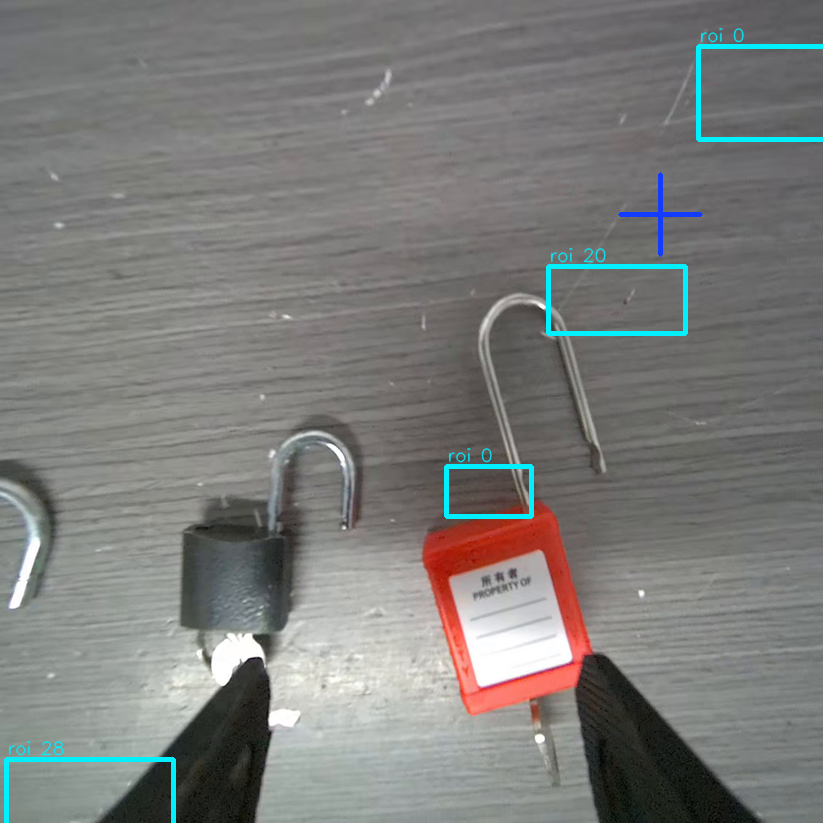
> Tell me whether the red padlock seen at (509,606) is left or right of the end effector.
right
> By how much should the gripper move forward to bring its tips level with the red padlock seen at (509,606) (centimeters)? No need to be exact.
3
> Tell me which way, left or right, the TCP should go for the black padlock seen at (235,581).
left
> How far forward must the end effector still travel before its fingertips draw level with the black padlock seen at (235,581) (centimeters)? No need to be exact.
4
